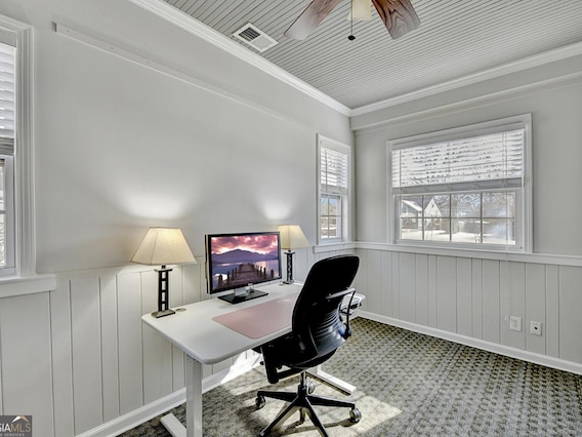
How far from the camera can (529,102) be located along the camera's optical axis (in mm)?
2662

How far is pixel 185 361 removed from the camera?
1.61 meters

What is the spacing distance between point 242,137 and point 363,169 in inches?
74.6

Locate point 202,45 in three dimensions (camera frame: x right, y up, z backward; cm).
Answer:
(-68, 133, -226)

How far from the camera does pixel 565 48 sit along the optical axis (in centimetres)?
236

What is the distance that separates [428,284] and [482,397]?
1.29m

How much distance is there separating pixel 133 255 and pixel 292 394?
1.38 m

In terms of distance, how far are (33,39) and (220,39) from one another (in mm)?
1215

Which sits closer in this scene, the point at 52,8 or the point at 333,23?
the point at 52,8

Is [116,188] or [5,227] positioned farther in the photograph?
[116,188]

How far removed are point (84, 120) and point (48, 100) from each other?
17 centimetres

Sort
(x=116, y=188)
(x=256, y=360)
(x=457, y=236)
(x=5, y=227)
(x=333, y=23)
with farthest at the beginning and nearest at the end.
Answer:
1. (x=457, y=236)
2. (x=256, y=360)
3. (x=333, y=23)
4. (x=116, y=188)
5. (x=5, y=227)

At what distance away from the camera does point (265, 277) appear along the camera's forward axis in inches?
90.2

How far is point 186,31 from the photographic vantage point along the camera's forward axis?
2159 millimetres

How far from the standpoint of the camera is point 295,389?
2.22 metres

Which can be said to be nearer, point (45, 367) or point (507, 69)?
point (45, 367)

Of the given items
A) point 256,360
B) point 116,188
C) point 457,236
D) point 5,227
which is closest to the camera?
point 5,227

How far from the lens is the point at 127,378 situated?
6.09ft

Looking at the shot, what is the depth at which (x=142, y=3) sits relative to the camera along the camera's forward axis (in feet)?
6.26

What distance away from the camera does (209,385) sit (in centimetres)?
224

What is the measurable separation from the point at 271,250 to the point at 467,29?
7.42 feet

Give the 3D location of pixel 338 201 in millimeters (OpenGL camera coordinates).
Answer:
(619, 220, -3775)

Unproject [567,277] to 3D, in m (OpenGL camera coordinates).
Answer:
(2.38, -0.51, -2.48)
